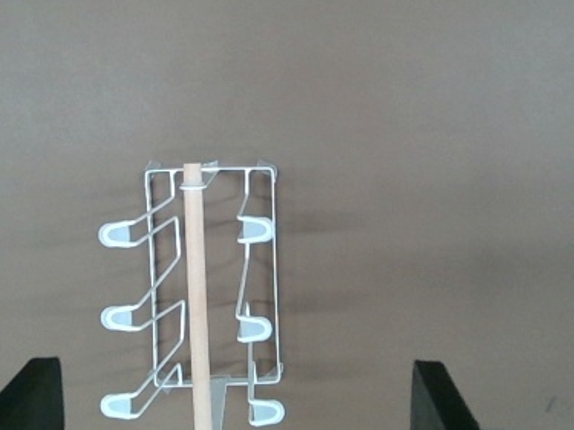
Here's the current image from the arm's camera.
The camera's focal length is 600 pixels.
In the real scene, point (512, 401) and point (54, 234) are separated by 52 centimetres, point to point.
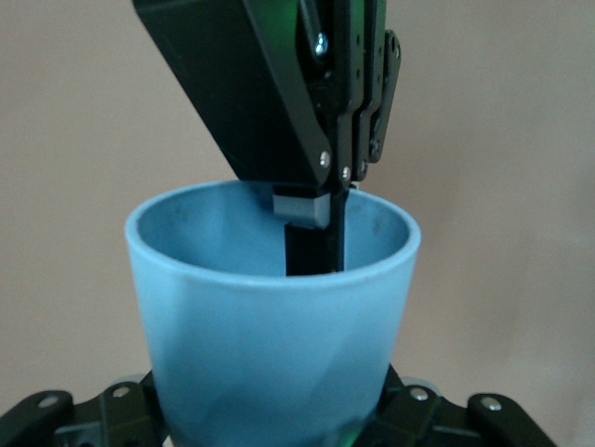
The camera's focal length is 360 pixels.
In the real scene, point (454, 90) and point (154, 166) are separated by 39 centimetres, point to point.
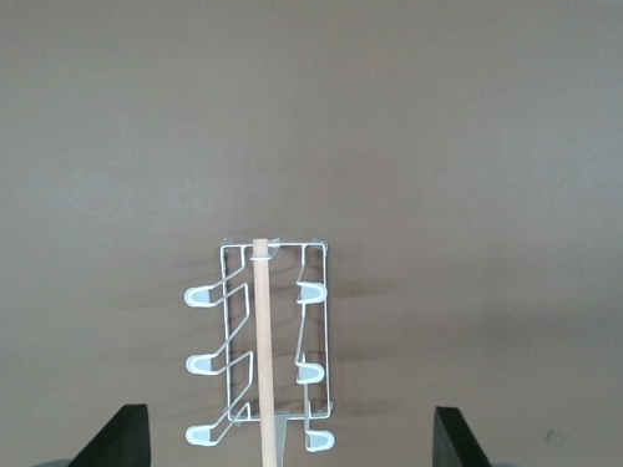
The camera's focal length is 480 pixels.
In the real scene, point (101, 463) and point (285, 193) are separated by 51 centimetres, point to point.
